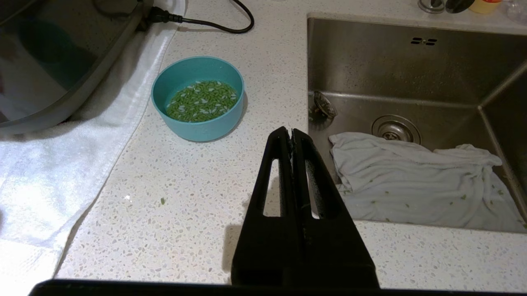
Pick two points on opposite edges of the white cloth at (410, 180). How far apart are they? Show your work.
True size ≈ 36.6 cm
Endpoints: (337, 174), (507, 188)
Size in pixels = √((507 - 337)² + (188 - 174)²) = 171 px
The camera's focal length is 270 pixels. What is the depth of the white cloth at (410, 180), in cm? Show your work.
Distance = focal length × true size / size in pixels = 270 × 36.6 / 171 = 57.8 cm
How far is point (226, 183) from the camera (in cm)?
32.4
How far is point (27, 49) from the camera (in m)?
0.23
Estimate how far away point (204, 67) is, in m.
0.36
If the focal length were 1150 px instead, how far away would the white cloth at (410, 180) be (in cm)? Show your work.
Distance = focal length × true size / size in pixels = 1150 × 36.6 / 171 = 246.1 cm
